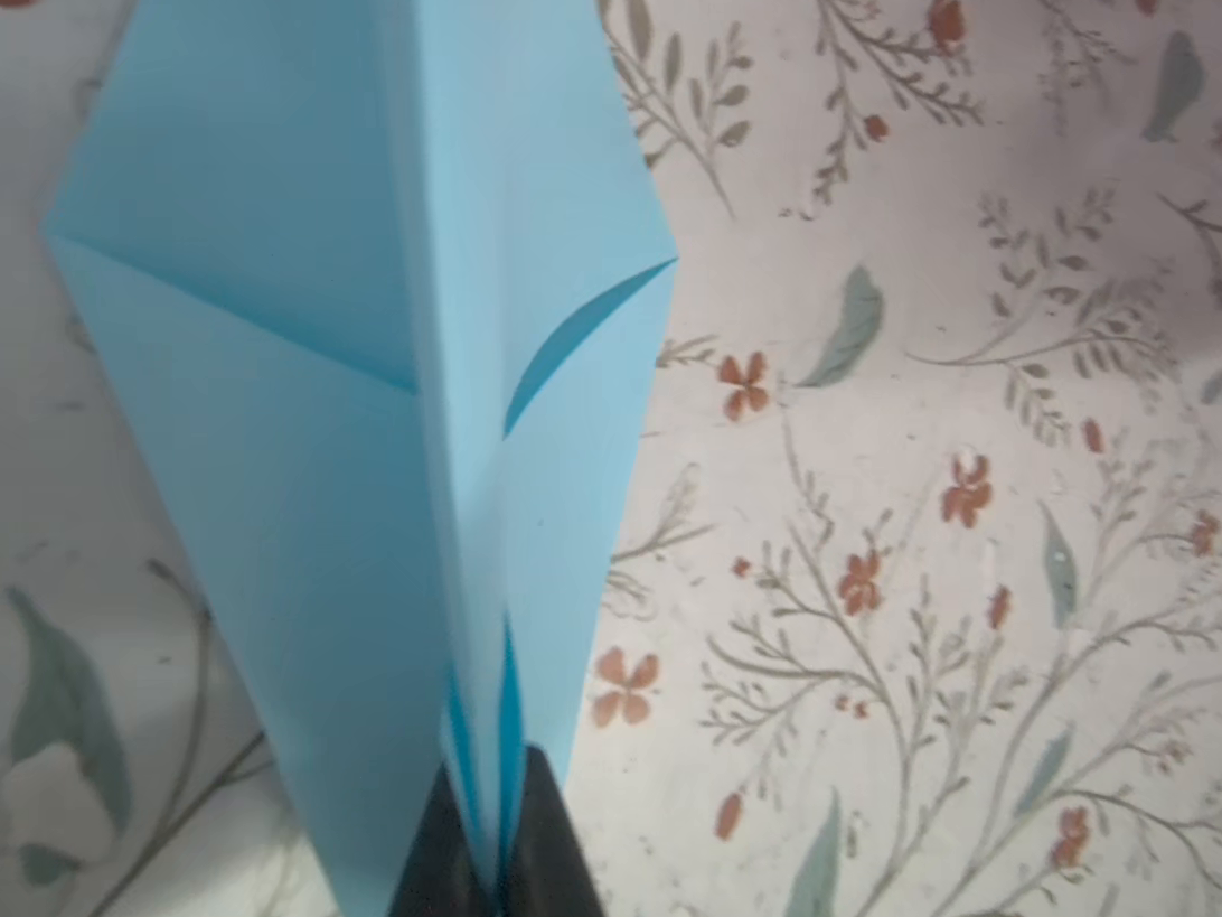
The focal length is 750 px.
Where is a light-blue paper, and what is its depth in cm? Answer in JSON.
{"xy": [316, 245], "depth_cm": 10.1}
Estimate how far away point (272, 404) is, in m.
0.100
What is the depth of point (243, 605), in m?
0.102
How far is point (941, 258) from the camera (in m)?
0.160
